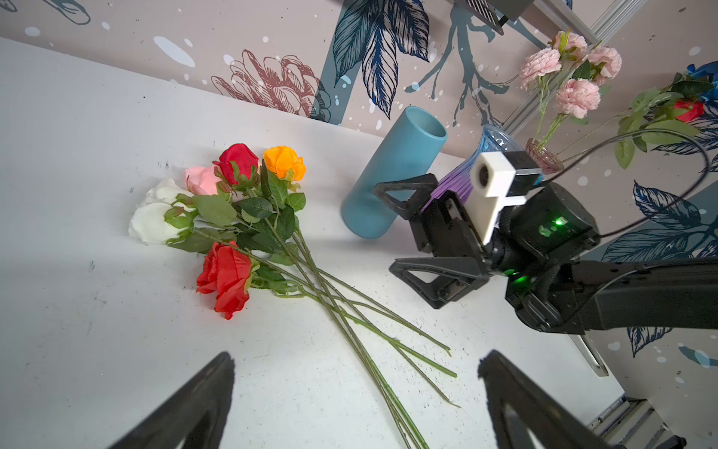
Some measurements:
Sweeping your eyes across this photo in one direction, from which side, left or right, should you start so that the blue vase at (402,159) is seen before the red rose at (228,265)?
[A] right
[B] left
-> A
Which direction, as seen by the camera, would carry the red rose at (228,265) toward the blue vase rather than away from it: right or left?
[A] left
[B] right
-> B
